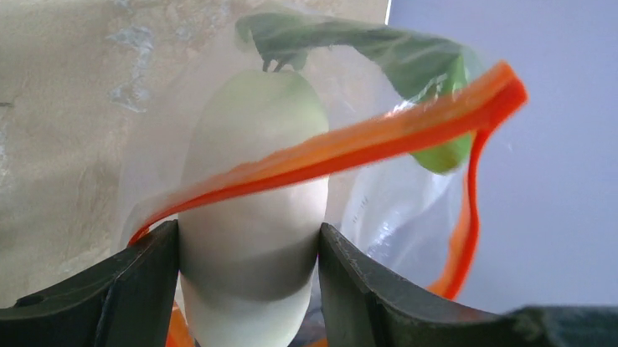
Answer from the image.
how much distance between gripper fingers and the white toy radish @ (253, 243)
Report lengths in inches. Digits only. 1.1
